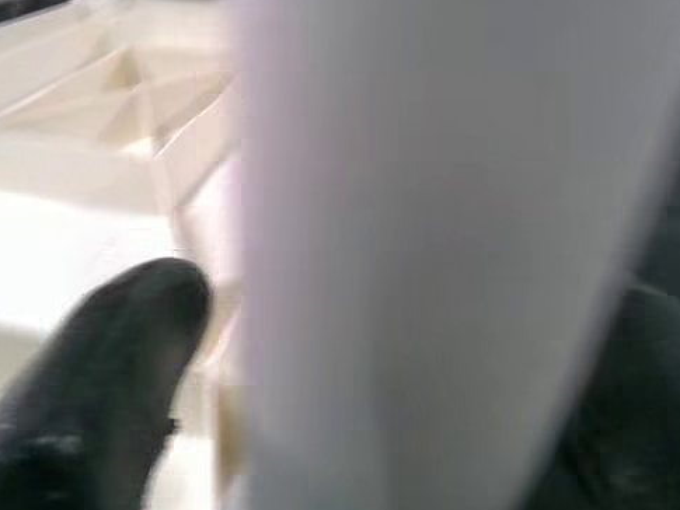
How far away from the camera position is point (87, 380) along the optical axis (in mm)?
60

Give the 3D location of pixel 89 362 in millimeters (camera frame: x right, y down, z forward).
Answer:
(-28, 12, 62)

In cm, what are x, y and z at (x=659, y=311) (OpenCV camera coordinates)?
(4.0, 0.7, 7.3)

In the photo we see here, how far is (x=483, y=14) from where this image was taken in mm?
41

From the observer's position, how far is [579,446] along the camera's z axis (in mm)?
74

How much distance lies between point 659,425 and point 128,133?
1.032 feet

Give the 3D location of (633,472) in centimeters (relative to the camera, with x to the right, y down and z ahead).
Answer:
(3.4, 2.5, 6.8)

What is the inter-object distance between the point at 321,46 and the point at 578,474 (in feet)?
0.209

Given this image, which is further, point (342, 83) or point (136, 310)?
point (136, 310)

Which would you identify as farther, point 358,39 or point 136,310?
point 136,310

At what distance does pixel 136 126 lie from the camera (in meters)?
0.329

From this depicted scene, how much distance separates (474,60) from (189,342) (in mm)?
61

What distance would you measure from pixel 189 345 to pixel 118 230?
0.173m

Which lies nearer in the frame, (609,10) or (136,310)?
(609,10)

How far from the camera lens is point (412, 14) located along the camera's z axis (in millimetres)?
41

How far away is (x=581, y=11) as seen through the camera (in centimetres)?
4.2

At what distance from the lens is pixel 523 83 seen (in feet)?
0.146

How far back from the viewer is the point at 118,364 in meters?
0.064

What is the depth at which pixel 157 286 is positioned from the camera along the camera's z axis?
0.261 ft
